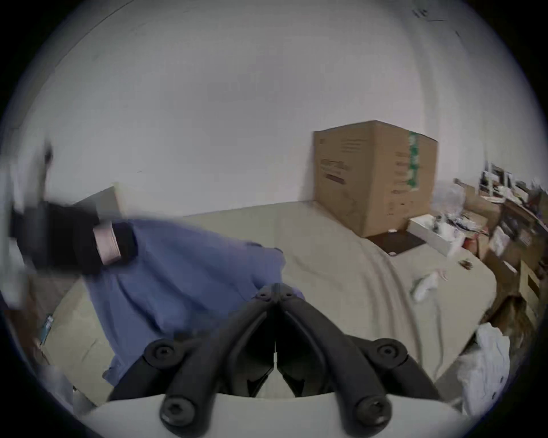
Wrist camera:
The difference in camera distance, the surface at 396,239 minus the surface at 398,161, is 8.0 centimetres.
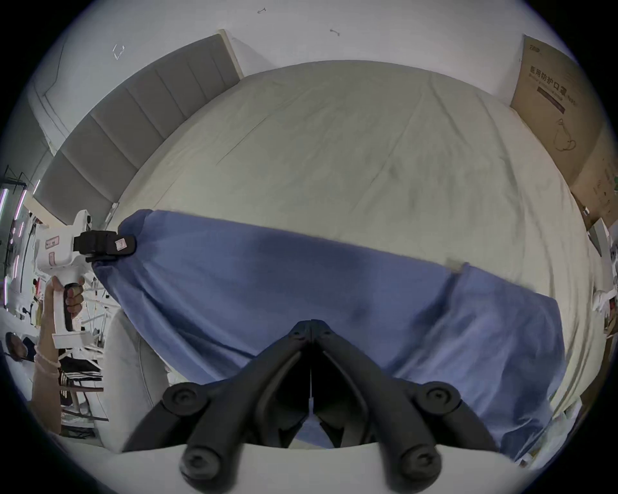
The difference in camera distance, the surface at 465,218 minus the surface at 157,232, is -8.2 centimetres.
